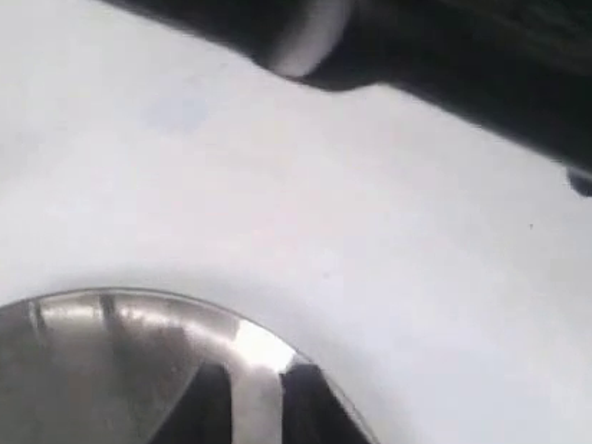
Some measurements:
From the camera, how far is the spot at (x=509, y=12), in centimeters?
I'd estimate 240.9 cm.
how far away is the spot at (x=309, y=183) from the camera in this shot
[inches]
The depth is 21.0 in.
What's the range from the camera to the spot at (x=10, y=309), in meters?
It's about 0.360 m away.
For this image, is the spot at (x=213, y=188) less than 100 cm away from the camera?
Yes.
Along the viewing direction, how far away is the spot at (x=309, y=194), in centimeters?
Close to 52.3 cm.
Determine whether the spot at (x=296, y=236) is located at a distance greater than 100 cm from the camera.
No.
